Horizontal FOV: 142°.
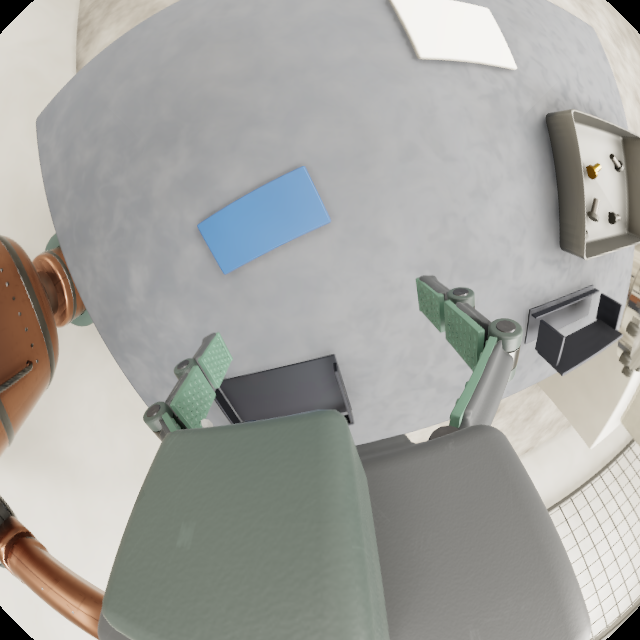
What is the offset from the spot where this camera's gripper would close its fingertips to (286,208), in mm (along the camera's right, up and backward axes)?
(-30, 103, -50)

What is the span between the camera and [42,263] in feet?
1.175

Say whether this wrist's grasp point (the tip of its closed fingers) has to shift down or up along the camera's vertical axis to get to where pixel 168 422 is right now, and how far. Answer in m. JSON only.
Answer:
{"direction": "down", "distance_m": 0.046}

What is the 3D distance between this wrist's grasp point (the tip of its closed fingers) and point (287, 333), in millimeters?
121

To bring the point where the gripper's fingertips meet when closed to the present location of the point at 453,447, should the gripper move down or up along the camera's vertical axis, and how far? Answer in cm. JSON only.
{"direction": "down", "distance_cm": 2.4}

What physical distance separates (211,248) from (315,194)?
114 mm

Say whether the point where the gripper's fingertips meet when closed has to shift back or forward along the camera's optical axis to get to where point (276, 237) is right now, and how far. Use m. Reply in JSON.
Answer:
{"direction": "forward", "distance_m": 0.062}

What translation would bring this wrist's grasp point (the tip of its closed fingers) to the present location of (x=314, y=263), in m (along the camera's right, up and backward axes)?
(-0.004, 0.057, -0.080)

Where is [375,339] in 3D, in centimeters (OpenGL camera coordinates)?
(6.4, -2.3, -29.3)

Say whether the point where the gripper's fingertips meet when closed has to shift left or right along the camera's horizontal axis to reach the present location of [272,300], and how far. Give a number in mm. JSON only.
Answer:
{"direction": "left", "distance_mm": 49}

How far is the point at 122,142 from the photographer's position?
0.583 feet

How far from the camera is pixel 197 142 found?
19.1cm

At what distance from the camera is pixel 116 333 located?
0.929ft

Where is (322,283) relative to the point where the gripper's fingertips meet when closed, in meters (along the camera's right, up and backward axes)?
(0.004, 0.038, -0.090)

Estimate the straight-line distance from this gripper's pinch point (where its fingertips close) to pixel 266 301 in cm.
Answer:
11.4

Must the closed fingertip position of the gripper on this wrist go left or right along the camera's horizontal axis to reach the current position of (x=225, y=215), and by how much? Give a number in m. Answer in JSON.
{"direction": "left", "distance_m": 0.089}

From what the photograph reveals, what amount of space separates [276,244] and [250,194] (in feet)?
0.179

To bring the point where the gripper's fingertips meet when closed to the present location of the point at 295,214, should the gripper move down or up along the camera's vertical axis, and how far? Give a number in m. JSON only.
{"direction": "up", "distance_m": 0.098}

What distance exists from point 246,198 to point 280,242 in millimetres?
54

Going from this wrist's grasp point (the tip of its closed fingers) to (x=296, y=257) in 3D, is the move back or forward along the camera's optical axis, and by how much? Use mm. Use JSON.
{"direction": "forward", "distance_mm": 77}
